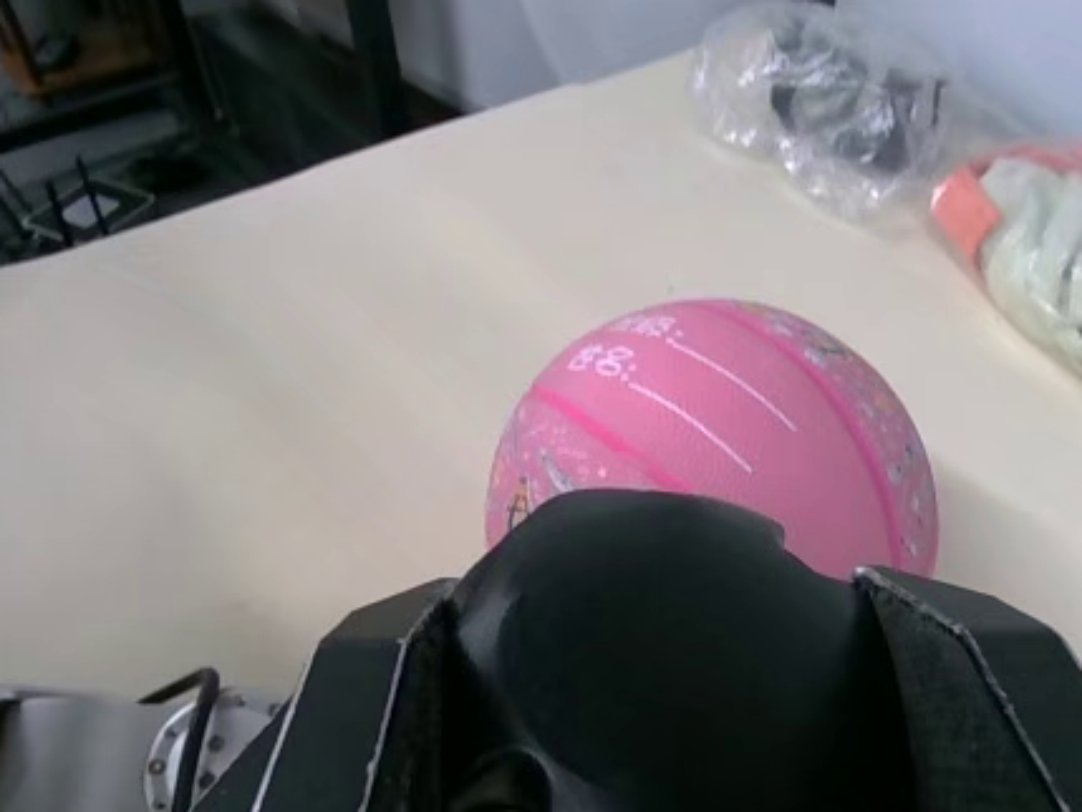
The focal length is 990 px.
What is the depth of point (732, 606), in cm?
8.6
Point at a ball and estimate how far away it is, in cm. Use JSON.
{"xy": [722, 399], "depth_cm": 34.4}
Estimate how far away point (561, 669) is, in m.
0.08
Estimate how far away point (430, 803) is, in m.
0.08
